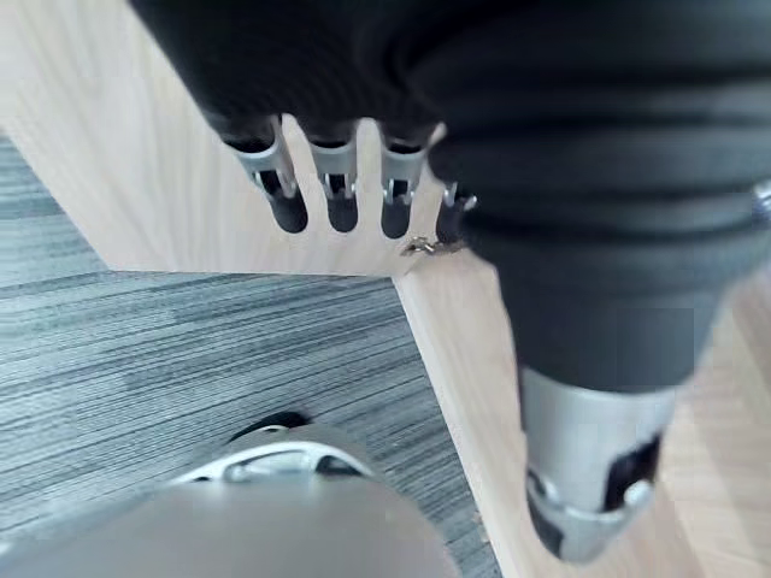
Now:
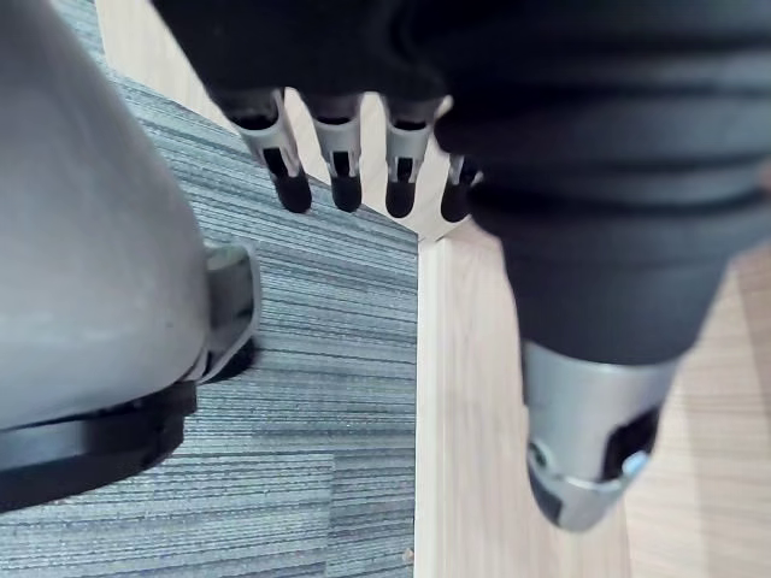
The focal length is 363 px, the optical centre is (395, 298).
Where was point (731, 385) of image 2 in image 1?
hidden
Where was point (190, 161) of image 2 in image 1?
[196, 303]
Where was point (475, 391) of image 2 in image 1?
[479, 381]
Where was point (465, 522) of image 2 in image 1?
[506, 479]
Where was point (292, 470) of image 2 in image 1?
hidden
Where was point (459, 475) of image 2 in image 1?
[490, 448]
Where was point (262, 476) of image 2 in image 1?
hidden
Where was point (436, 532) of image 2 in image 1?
[489, 494]
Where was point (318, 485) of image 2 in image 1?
hidden
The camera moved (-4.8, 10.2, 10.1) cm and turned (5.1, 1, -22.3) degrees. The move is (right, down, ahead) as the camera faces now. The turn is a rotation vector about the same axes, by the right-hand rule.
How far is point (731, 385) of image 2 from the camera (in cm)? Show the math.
In image 1: hidden, so can't triangulate
Depth ≈ 46.8 cm
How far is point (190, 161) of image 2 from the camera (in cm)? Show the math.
In image 1: (196, 303)
Lens distortion: small
With the camera's turn undone = (196, 303) rotated by (-5.1, -1, 22.3) degrees = (196, 257)
Shift in y = 257 - 161 = 96 px
Pixels from centre = 257 - 298 = -41 px
Depth = (focal length * move down - pixels from centre * move ahead) / shift = (363 * 10.2 - (-41) * 10.1) / 96 = (3702.6 - (-414.1)) / 96 = 4116.7 / 96 = 42.9 cm
